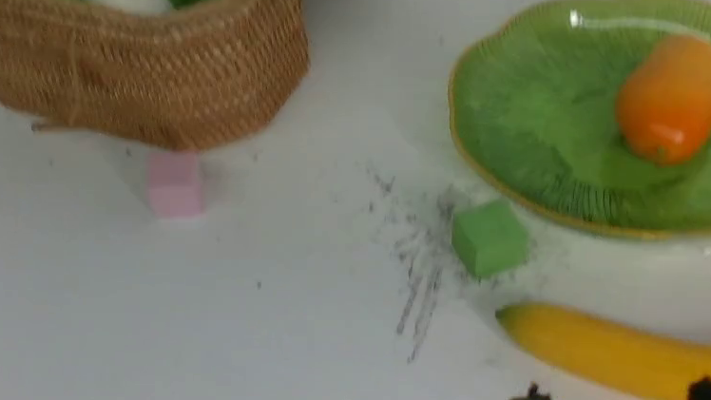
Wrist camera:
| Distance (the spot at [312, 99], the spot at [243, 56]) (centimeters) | 9.0 |
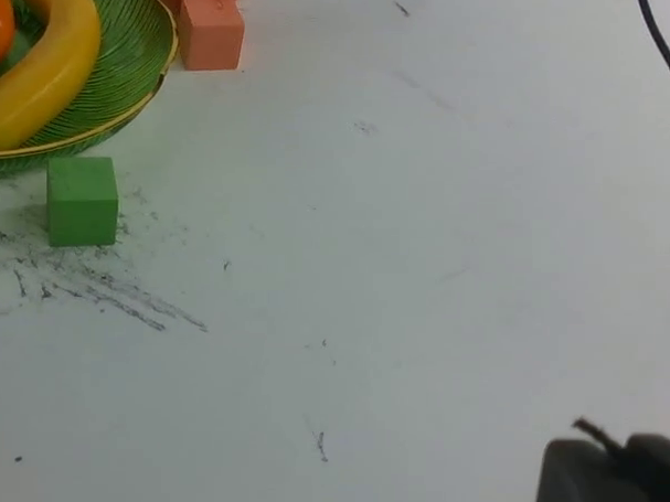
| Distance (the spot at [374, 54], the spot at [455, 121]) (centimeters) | 8.5 |
